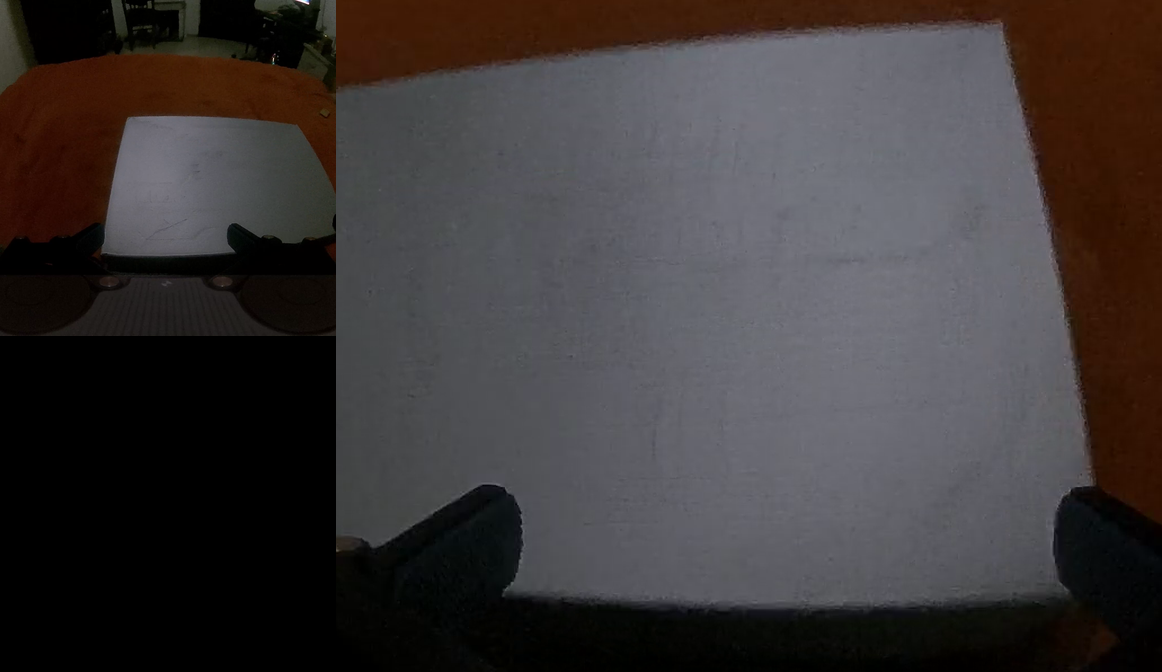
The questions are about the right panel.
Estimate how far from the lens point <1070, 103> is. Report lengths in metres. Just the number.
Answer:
0.412
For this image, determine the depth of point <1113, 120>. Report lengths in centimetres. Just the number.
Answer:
40.3
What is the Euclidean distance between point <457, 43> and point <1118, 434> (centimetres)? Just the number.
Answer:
47.0
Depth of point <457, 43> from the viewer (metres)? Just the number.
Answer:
0.522
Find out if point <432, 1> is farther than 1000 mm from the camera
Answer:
no
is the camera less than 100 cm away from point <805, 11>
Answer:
yes
